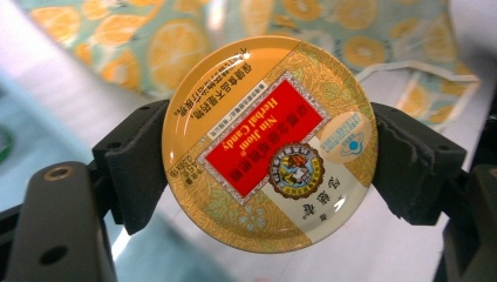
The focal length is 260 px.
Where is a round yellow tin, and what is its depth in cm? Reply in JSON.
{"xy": [270, 134], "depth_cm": 7.2}
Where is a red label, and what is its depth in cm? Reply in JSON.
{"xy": [284, 119], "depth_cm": 7.3}
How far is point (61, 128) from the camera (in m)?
0.21
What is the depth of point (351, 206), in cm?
7.4
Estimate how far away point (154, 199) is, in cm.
7.7
